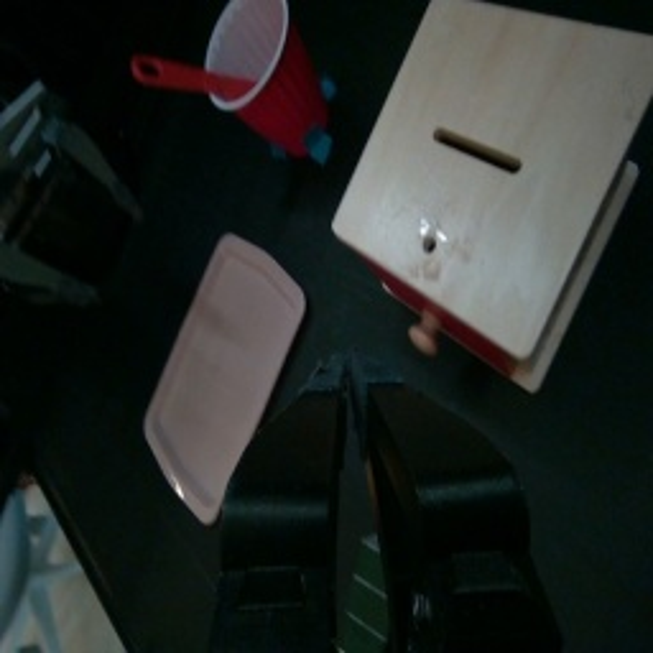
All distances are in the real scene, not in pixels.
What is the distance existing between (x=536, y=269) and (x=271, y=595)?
20.7 cm

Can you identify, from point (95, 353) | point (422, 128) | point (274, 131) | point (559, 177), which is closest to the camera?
point (559, 177)

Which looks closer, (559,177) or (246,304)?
(559,177)

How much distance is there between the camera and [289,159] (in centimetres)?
49.4

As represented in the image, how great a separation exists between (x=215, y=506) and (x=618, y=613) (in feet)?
1.200

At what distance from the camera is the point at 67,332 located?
73.5cm

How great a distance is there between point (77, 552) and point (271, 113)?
544 mm

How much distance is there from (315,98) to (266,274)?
0.510 feet

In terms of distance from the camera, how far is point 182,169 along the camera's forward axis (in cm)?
62.5

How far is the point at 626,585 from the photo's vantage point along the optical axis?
248 millimetres

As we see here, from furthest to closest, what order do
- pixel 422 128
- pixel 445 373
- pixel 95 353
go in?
pixel 95 353 → pixel 445 373 → pixel 422 128

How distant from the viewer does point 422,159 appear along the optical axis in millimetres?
271

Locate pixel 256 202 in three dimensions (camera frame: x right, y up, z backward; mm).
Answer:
(-89, 120, -512)

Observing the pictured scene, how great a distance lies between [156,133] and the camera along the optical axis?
69.4 cm

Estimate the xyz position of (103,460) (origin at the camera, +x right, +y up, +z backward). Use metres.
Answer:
(-0.331, -0.148, -0.590)

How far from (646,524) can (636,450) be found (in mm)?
34

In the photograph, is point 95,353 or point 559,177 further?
point 95,353

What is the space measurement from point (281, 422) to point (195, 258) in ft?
1.653

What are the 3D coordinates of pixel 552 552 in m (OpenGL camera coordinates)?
(0.155, -0.115, -0.271)

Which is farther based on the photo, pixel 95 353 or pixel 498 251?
pixel 95 353

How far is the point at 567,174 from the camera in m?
0.222

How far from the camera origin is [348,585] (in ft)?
1.132

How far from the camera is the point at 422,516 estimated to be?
0.231ft
